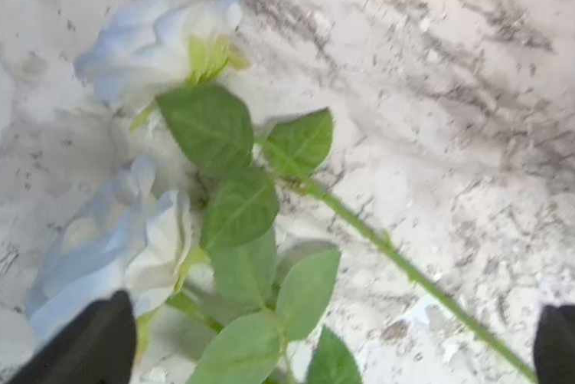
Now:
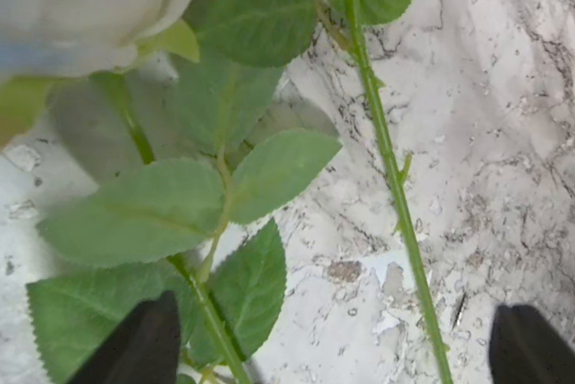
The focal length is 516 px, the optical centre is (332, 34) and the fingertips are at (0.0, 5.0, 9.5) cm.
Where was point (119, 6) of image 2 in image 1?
[159, 258]
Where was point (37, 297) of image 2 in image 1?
out of view
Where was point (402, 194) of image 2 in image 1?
[403, 257]
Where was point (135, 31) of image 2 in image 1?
[174, 266]
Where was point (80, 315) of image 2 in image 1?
out of view
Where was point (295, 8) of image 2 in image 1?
[258, 194]
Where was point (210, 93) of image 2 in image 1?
[235, 272]
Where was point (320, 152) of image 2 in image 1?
[327, 263]
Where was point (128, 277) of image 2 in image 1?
out of view
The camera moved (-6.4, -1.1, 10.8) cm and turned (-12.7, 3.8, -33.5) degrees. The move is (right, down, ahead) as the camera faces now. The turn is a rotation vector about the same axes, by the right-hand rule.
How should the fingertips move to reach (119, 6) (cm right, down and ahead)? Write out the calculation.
Match in image 1: (159, 258)
Lens distortion: small, but non-square pixels can throw off triangulation
Estimated depth ≈ 9.9 cm
Right of the camera = (x - centre x) × depth / focal length = (119 - 332) × 9.9 / 516 = -4.1 cm
Down from the camera = (y - centre y) × depth / focal length = (6 - 34) × 9.9 / 516 = -0.5 cm
From the fingertips = (right, down, depth) - fingertips = (-4.1, -0.5, 9.9) - (0.0, 5.0, 9.5) = (-4.1, -5.5, 0.4) cm
Would closing now pinch that exact spot? no
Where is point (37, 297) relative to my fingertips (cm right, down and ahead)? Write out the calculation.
Match in image 1: out of view, so can't triangulate
Estimated depth ≈ 13.7 cm
Right of the camera ≈ -7.9 cm
Down from the camera ≈ 6.5 cm
From the fingertips = (right, down, depth) - fingertips = (-7.9, 6.5, 13.7) - (0.0, 5.0, 9.5) = (-7.9, 1.5, 4.2) cm
Would closing now pinch that exact spot? no
